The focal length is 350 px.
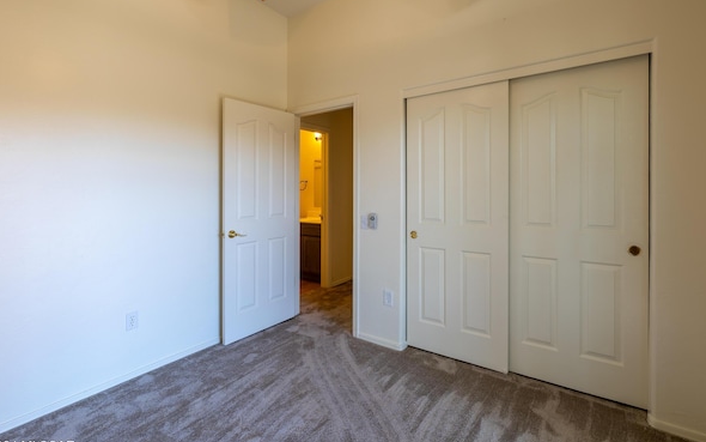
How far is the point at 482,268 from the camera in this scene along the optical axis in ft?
8.01

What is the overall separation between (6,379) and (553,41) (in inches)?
141

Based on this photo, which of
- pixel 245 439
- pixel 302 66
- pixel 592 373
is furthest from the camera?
pixel 302 66

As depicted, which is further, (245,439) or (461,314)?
(461,314)

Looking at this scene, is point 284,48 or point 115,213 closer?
point 115,213

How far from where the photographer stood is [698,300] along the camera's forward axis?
1.72m

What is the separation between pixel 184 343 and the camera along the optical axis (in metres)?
2.73

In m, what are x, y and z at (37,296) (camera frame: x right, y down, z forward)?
(-1.76, 0.42, 2.00)

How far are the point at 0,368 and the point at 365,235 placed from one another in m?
2.34

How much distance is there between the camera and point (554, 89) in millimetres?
2179

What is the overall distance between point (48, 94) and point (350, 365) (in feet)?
8.15

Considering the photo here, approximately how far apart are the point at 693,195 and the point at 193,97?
3180 mm

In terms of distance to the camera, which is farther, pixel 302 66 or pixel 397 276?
pixel 302 66

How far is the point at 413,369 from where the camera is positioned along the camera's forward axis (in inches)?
97.1

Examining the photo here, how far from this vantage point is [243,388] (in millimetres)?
2239

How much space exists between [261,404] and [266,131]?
2197 millimetres

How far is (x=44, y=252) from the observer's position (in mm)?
2029

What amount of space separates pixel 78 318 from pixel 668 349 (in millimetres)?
3311

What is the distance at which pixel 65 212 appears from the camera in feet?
6.90

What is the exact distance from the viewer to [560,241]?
2.18 meters

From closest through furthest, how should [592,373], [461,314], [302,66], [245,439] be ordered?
1. [245,439]
2. [592,373]
3. [461,314]
4. [302,66]

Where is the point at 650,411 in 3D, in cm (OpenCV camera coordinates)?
(160, 102, 185)

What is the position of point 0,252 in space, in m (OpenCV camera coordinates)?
(-1.84, 0.16, 1.88)
